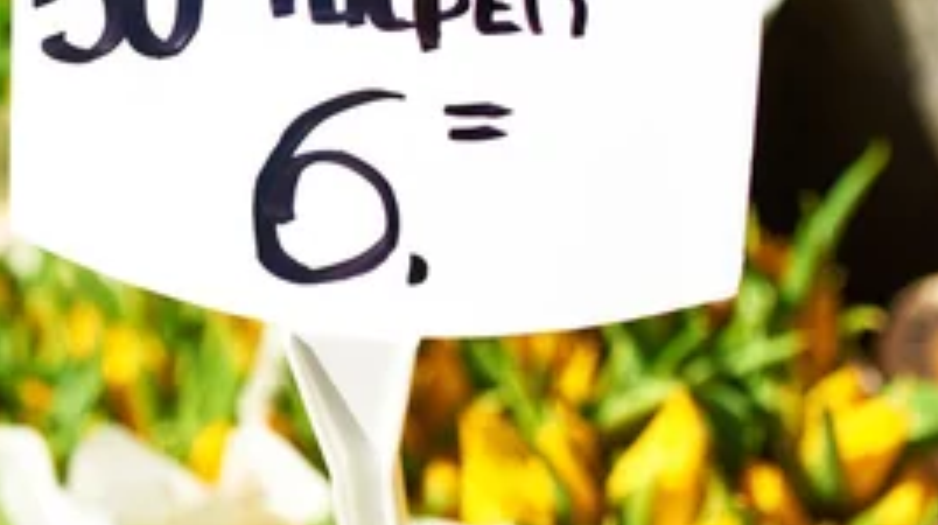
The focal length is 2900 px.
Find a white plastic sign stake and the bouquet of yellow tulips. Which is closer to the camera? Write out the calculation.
White plastic sign stake: pixel (383, 138), depth ≈ 66.8 cm
Bouquet of yellow tulips: pixel (729, 477), depth ≈ 85.1 cm
Compare the depths: 66.8 < 85.1
Closer: white plastic sign stake
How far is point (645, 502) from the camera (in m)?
0.815
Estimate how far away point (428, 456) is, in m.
0.870
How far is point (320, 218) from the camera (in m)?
0.670
